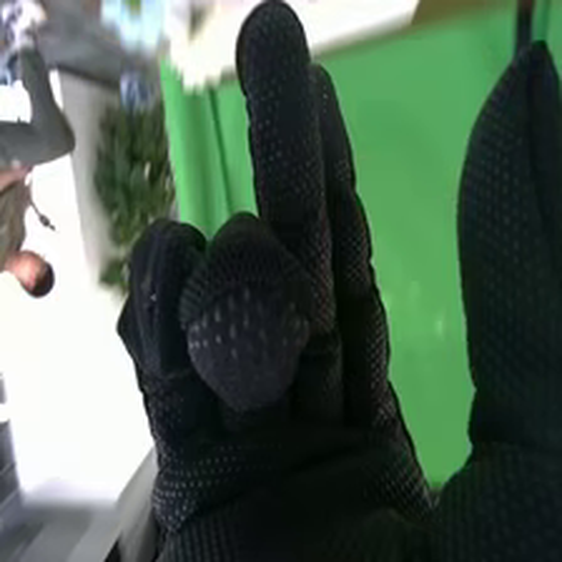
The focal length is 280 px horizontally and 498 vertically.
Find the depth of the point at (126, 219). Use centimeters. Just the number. 274.8
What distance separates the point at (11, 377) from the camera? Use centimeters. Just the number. 270.6
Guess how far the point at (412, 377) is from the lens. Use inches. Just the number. 50.4
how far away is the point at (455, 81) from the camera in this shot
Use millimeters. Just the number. 1149
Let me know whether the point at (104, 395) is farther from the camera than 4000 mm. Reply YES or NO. NO.
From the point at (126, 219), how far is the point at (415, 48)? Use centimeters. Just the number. 262.8
